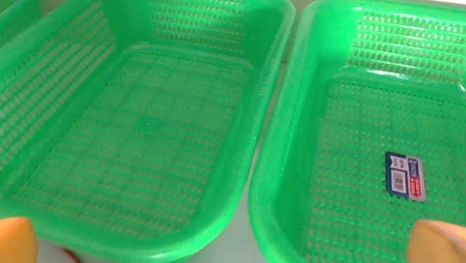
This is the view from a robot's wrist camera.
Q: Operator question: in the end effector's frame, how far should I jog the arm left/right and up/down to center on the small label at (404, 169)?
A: 0.181 m to the right, 0.154 m down.
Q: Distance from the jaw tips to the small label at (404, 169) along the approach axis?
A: 0.235 m.
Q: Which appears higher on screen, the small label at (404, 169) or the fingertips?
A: The small label at (404, 169).
